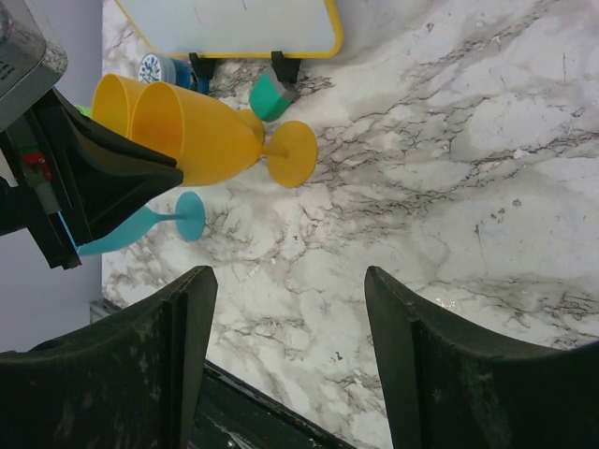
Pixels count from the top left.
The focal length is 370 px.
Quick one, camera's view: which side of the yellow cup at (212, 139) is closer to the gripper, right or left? right
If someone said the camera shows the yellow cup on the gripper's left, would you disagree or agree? agree
